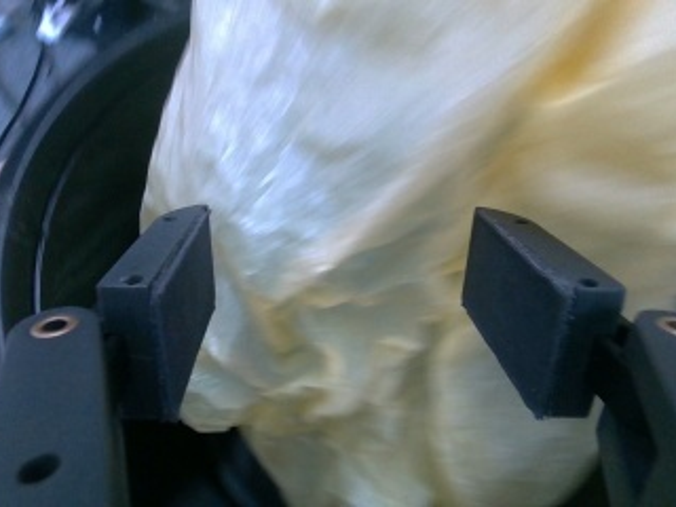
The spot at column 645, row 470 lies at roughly 6.6 centimeters from the camera.
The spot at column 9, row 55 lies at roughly 140.8 centimeters from the camera.
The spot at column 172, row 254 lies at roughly 8.8 centimeters from the camera.
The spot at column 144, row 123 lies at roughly 17.2 centimeters from the camera.
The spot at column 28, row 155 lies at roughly 12.9 centimeters from the camera.
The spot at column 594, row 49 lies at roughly 11.5 centimeters from the camera.
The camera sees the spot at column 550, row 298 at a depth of 8.1 centimeters.
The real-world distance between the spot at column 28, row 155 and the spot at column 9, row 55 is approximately 171.4 centimeters.
